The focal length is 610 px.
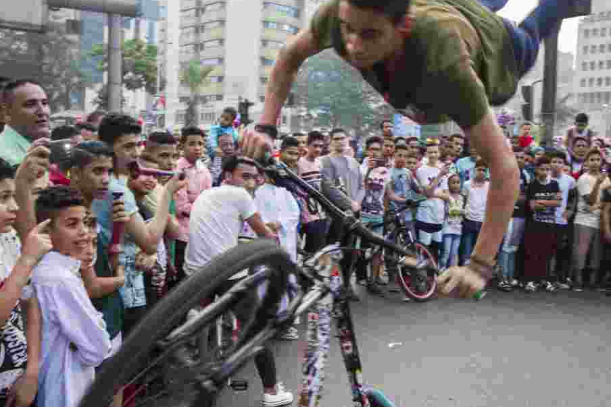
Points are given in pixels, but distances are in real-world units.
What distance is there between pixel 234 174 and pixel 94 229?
160cm

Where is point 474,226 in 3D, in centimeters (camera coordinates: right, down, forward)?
(224, 31, 805)

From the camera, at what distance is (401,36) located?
2010 millimetres

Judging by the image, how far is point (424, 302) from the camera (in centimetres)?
697

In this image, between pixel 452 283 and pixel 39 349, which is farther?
pixel 39 349

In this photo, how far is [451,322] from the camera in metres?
6.15

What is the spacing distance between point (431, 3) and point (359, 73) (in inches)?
14.2

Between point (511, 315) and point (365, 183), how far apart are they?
2.41 metres

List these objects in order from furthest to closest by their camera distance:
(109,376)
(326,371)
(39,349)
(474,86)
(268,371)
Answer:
(326,371) → (268,371) → (39,349) → (474,86) → (109,376)

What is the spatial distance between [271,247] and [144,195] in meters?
2.50

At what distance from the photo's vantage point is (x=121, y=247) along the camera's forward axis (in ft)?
11.9

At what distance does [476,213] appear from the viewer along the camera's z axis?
26.3ft

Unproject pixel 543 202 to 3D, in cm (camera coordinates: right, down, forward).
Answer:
(313, -1, 792)

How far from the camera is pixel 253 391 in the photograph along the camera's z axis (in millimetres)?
4195

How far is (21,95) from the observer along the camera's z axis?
3.55 meters

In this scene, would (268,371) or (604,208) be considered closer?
(268,371)

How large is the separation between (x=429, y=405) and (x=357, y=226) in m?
2.15

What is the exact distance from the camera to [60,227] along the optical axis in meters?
2.71

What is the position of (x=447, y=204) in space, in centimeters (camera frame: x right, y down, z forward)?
(189, 2, 805)

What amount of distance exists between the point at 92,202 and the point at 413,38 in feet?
6.94

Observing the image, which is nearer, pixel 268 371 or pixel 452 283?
pixel 452 283

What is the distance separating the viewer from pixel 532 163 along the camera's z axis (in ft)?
27.3

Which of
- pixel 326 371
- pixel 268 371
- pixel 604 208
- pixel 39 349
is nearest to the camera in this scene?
pixel 39 349
